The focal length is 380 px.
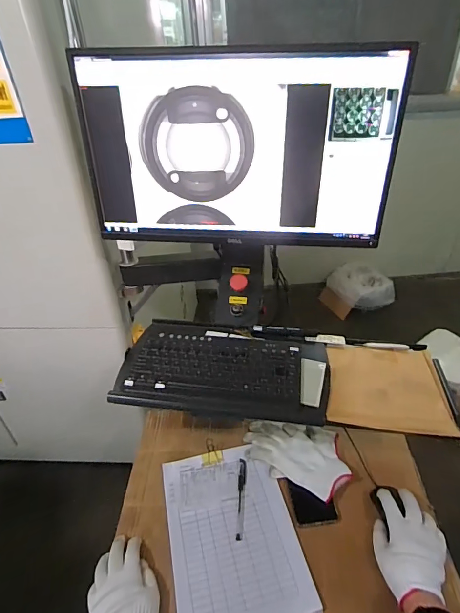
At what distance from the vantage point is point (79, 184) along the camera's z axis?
79.0 cm

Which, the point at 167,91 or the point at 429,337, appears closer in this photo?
the point at 167,91

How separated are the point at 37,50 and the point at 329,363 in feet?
2.544

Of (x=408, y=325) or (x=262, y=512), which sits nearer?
(x=262, y=512)

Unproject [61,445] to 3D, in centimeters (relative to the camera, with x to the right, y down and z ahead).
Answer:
(-60.7, 50.1, 135.9)

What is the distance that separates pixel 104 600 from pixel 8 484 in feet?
3.413

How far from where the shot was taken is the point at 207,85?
0.615m

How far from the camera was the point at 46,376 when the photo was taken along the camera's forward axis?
131.7 centimetres

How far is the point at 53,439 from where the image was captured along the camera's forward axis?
4.410ft

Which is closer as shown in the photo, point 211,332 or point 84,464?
point 211,332

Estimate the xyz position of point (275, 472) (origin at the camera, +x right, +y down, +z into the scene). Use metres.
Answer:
(0.087, 0.316, 0.717)

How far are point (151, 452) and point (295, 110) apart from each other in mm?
708

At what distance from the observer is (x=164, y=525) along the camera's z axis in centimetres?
67.3

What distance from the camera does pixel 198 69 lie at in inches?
24.21

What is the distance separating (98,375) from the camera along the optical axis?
139.6 cm

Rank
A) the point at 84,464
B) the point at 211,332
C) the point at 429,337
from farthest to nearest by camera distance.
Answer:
the point at 429,337
the point at 84,464
the point at 211,332

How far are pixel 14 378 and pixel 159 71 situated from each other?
108.3 cm

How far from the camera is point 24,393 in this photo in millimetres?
1286

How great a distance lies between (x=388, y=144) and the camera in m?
0.627

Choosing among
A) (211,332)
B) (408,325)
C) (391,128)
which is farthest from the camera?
(408,325)

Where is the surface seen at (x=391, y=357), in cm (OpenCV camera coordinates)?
(31.8, 9.9, 74.2)

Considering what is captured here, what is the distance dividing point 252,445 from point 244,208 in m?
0.472

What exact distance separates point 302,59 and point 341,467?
0.712 m
